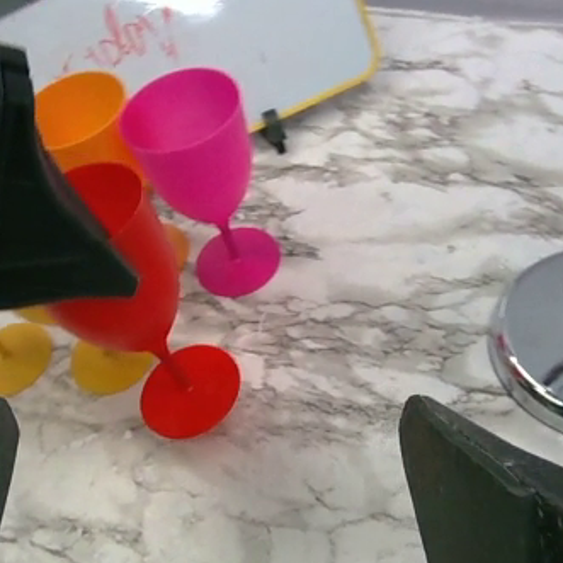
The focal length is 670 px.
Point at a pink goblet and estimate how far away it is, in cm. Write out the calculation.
Position in the image: (184, 126)
Edge pixels: (163, 76), (266, 282)
Apparent span = √((266 − 163)² + (282 − 76)²) = 230 px
True span ≈ 18.3 cm
Depth = focal length × true span ÷ apparent span = 670 × 18.3 ÷ 230 = 53.3 cm
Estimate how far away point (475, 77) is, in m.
0.628
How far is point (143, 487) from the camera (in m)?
0.480
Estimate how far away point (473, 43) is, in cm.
65.5
